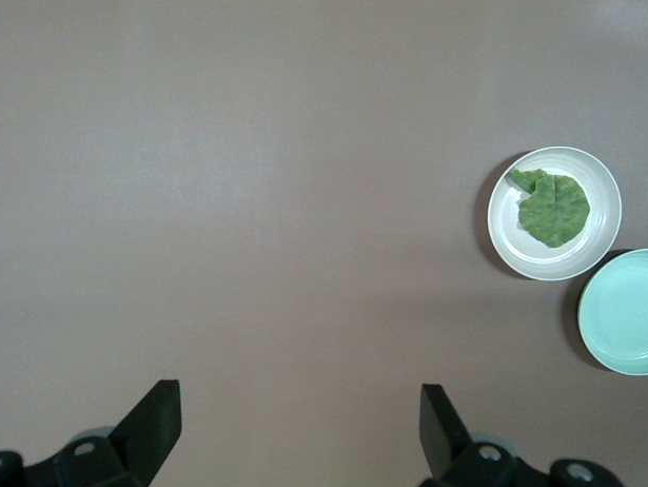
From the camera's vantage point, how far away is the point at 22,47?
599 mm

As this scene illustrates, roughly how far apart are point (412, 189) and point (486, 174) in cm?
11.4

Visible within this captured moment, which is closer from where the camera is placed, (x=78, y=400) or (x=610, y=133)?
(x=610, y=133)

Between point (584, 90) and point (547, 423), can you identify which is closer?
point (584, 90)

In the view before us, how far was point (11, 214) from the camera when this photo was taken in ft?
2.047

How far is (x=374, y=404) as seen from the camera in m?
0.652

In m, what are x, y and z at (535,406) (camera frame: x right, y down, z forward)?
(0.344, 0.265, 0.652)

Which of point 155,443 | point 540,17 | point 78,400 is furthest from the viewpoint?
point 78,400

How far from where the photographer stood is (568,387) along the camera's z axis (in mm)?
648

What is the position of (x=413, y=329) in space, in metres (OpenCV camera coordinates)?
(0.141, 0.135, 0.640)

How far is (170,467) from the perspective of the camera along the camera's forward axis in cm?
66.4

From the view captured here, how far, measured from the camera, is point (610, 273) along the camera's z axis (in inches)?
24.39

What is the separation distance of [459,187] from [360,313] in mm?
246

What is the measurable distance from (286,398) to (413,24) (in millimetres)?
602

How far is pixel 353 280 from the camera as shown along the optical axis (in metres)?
0.632

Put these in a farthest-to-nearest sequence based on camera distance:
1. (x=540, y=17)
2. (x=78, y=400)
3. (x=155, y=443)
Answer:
(x=78, y=400), (x=540, y=17), (x=155, y=443)

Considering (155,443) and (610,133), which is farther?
(610,133)

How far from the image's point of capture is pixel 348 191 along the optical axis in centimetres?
61.8

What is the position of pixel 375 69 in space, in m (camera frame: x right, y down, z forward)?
(0.076, -0.256, 0.600)

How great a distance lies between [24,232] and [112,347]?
0.221 metres

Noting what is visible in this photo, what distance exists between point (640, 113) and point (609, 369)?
399 millimetres

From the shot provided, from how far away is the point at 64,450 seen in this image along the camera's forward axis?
0.106 meters

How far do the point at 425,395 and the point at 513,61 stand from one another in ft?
2.007
